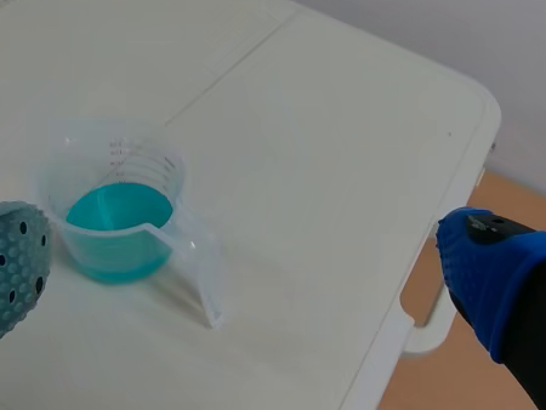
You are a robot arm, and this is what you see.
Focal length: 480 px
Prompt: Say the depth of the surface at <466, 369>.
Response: 526 millimeters

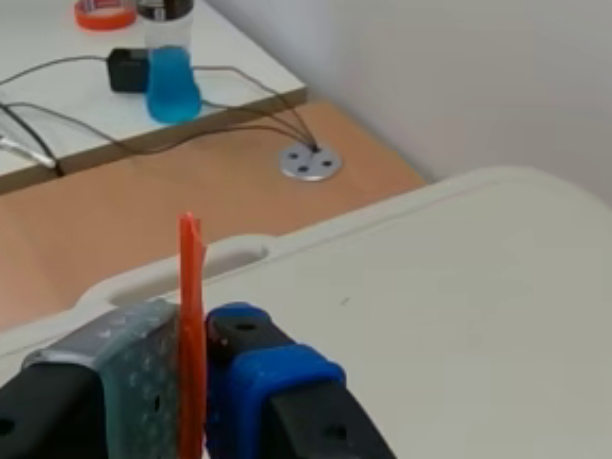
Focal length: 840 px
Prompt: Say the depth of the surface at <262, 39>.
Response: 1226 millimeters

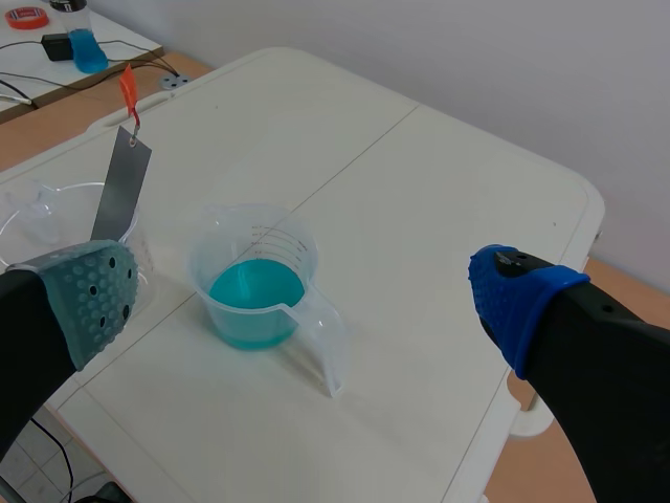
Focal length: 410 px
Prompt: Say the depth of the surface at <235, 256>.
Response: 340 millimeters

